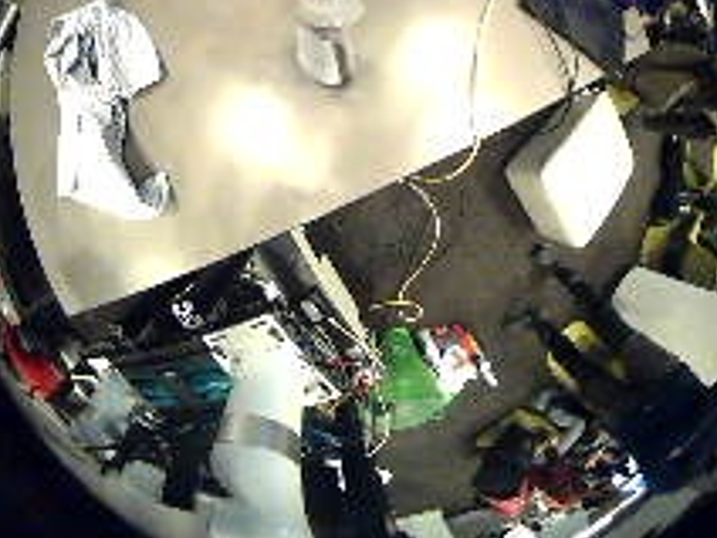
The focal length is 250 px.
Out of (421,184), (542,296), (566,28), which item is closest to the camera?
(566,28)

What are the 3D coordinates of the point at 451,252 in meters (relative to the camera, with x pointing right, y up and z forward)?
(0.451, 0.063, 1.233)

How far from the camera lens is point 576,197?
806 mm

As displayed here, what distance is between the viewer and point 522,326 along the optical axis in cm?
145.3

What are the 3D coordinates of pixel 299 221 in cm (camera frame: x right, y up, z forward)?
(-8.9, 6.6, 38.2)

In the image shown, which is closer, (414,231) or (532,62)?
(532,62)

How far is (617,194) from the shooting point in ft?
2.732

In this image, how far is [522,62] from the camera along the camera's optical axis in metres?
0.281

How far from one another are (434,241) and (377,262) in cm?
28.4

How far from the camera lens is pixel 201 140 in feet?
1.052

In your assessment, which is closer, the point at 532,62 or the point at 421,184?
the point at 532,62

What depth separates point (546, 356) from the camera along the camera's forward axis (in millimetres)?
1802

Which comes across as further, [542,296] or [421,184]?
[542,296]

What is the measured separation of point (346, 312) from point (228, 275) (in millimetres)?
458

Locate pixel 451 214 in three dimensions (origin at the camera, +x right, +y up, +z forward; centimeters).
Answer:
(43.6, 23.5, 114.6)

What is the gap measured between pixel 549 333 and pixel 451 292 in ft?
2.195

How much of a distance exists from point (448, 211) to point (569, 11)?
3.116 ft

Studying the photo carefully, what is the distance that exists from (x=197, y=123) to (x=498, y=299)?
5.162ft

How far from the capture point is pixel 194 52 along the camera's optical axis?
0.258 metres

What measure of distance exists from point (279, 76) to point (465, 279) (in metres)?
1.274

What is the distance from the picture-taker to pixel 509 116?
1.070 ft

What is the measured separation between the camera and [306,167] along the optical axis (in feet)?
1.135

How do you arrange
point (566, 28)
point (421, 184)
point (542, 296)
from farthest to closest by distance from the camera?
point (542, 296) > point (421, 184) > point (566, 28)
